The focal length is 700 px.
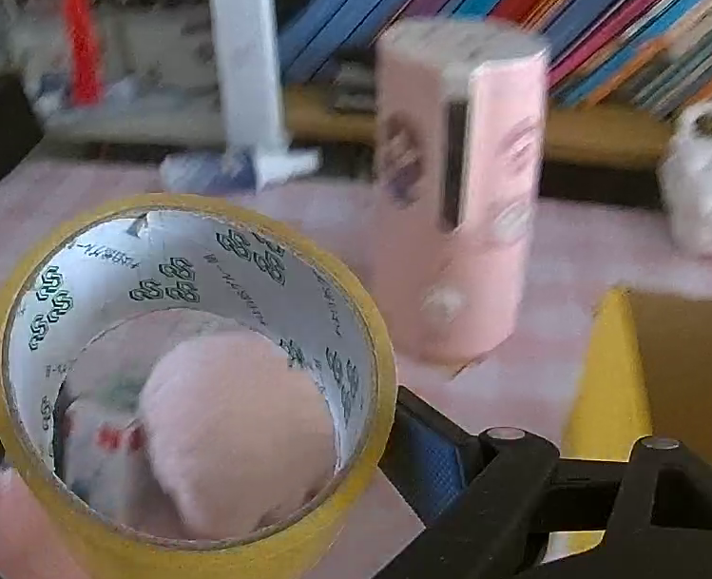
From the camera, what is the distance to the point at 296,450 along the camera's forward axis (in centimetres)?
26.5

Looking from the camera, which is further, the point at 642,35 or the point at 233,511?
the point at 642,35

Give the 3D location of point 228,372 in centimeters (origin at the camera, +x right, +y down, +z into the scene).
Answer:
(-4.8, 3.2, 27.0)

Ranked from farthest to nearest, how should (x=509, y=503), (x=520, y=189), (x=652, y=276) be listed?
1. (x=652, y=276)
2. (x=520, y=189)
3. (x=509, y=503)

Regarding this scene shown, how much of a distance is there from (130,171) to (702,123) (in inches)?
18.59

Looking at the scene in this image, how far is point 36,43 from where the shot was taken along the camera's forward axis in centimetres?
67.5

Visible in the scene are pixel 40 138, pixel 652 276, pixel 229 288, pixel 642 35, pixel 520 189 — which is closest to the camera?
pixel 229 288

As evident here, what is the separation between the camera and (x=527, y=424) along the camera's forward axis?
0.344m

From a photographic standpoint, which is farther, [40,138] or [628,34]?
[40,138]

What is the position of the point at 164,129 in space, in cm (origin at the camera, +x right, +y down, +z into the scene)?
(-17.3, -14.7, 62.3)

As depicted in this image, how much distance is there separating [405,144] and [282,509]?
169 millimetres

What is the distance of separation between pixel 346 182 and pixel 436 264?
212mm

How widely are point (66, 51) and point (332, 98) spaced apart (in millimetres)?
317

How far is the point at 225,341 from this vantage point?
0.285 meters

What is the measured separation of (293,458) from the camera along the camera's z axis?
0.265 meters

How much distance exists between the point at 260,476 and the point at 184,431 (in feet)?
0.110

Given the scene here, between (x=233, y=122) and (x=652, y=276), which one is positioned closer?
(x=652, y=276)

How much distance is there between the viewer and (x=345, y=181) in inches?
21.25

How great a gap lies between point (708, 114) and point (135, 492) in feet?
1.649

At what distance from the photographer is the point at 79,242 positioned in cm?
12.4

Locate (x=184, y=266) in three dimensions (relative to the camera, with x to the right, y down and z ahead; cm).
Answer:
(-3.5, -0.5, 14.3)

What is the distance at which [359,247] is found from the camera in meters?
0.468

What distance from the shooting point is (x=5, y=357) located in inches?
4.20
